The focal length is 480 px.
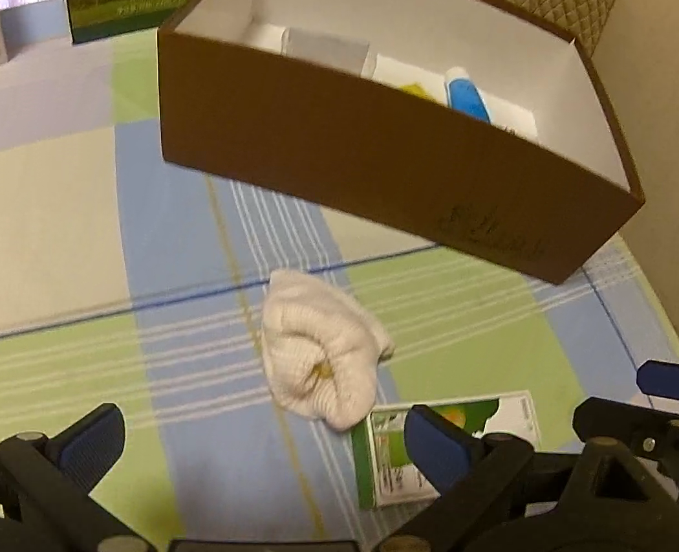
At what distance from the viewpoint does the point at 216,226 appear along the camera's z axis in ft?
1.080

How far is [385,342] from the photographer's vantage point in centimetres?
29.1

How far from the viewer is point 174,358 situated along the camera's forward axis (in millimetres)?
272

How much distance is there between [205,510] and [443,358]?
181 millimetres

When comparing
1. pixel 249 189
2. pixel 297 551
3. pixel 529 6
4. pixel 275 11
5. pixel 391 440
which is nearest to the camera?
pixel 297 551

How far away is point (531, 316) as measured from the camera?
358 mm

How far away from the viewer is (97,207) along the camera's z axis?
313 mm

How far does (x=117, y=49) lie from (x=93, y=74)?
1.83 inches

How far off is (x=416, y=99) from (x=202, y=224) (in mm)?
168

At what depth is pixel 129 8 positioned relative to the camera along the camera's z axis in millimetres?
405

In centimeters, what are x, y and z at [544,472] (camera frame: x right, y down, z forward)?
(4.5, 4.0, 8.9)

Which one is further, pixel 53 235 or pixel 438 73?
pixel 438 73

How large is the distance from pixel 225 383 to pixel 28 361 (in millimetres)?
124

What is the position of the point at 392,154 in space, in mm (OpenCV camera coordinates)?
(36, -78, 305)

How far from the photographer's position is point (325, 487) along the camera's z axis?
25.4cm

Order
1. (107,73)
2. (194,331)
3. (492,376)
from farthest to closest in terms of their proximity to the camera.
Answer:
(107,73) → (492,376) → (194,331)

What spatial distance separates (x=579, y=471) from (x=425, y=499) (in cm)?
17.6

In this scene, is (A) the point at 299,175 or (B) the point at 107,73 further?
(B) the point at 107,73

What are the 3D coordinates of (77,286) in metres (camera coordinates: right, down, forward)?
(-0.168, 0.006, 0.278)

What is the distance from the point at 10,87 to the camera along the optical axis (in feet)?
1.164

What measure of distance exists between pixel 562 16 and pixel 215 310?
0.834 metres

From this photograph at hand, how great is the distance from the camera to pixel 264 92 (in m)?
0.281

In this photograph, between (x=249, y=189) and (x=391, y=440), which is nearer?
(x=391, y=440)
